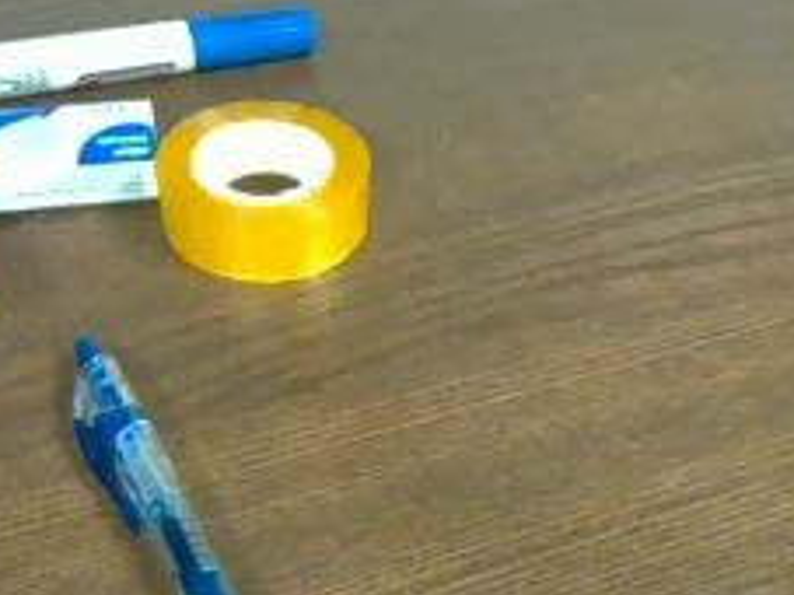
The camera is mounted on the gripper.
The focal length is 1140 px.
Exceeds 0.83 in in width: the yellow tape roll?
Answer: Yes
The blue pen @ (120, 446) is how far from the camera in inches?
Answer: About 9.9 in
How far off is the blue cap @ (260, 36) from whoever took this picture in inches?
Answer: About 13.7 in
